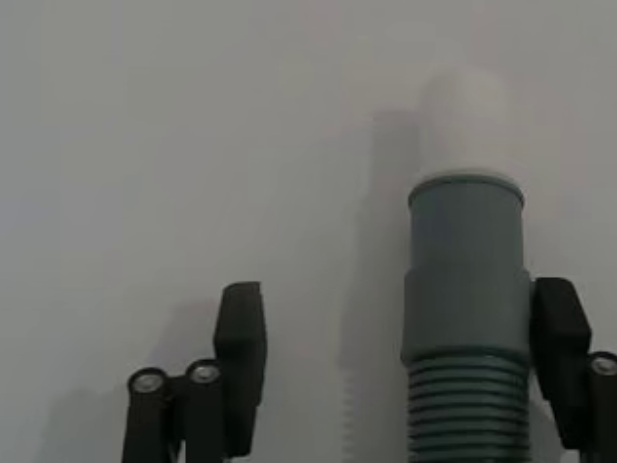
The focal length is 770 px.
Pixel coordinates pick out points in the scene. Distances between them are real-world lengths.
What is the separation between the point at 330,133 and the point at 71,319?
7.4 cm

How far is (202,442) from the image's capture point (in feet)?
0.43

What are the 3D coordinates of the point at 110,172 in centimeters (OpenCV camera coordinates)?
(-4.8, -1.4, 19.1)

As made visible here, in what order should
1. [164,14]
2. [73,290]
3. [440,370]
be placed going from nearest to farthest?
1. [440,370]
2. [73,290]
3. [164,14]

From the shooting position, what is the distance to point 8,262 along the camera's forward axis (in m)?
0.18

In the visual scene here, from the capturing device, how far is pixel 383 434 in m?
0.16

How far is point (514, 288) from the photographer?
15.7 centimetres

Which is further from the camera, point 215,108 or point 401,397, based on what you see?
point 215,108

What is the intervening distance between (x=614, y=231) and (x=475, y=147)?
0.04m

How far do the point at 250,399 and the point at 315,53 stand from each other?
0.09 m

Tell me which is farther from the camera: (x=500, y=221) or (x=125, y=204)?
(x=125, y=204)

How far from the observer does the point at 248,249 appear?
18.0 centimetres

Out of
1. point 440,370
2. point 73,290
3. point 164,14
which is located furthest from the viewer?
point 164,14

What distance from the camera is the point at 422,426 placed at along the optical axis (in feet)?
0.50

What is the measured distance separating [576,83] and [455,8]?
0.04 meters

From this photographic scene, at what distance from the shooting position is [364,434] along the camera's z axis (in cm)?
16.2

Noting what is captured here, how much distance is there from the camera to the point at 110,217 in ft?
0.61

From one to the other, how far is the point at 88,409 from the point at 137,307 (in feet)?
0.08

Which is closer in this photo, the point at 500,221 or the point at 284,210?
the point at 500,221

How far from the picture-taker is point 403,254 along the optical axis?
0.579ft

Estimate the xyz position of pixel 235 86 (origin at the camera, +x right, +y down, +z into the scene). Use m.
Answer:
(-0.018, -0.037, 0.197)

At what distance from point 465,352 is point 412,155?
0.05m

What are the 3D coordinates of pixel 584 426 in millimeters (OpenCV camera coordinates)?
(50, 36, 137)
